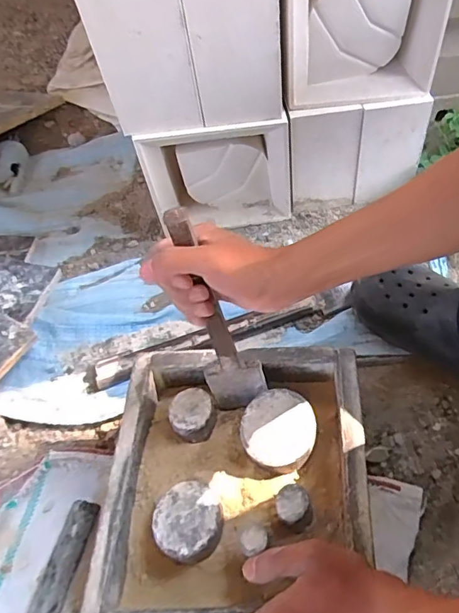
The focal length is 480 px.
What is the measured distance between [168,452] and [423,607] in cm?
28.2

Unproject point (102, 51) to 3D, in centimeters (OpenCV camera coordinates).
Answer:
(-13.1, -27.0, 49.3)

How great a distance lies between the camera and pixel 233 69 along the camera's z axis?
530mm

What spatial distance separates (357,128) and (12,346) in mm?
523

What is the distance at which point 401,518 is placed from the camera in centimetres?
53.6

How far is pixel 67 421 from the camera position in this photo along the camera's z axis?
659 millimetres

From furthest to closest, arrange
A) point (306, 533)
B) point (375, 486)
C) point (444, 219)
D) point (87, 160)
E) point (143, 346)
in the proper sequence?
1. point (87, 160)
2. point (143, 346)
3. point (375, 486)
4. point (306, 533)
5. point (444, 219)

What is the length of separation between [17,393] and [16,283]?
14.7 cm

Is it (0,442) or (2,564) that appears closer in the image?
(2,564)

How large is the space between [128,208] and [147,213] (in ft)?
0.132

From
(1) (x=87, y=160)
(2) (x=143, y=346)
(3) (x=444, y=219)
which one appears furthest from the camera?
(1) (x=87, y=160)

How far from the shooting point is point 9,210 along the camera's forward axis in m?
0.808

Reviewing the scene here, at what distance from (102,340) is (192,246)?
369mm

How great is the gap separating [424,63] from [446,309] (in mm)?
327

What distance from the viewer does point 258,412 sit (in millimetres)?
510

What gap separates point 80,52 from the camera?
1.044 meters

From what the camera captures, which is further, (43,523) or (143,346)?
(143,346)

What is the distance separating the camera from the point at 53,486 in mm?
619

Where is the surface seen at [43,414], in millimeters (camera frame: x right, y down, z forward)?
(-217, 120, 668)

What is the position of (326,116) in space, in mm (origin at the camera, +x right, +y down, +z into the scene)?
(131, -258, 598)

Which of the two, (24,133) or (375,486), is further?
(24,133)

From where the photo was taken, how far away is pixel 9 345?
2.158 ft

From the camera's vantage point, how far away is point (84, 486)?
622mm
